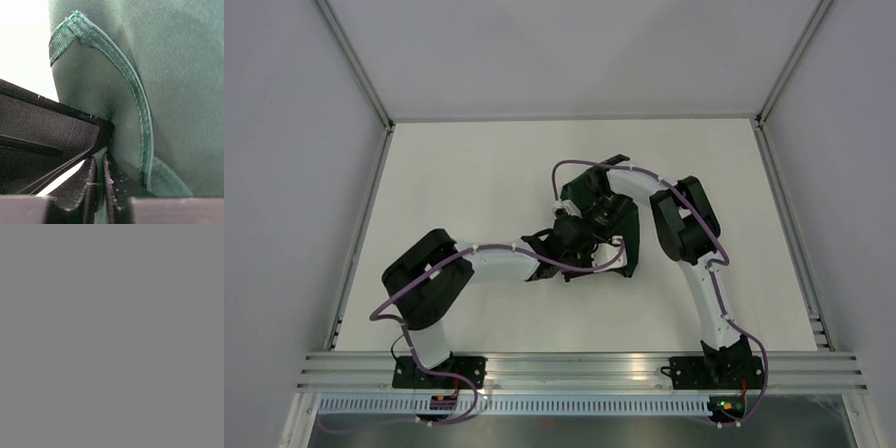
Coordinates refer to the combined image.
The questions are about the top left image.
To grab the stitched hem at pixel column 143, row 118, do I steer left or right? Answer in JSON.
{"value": "right"}
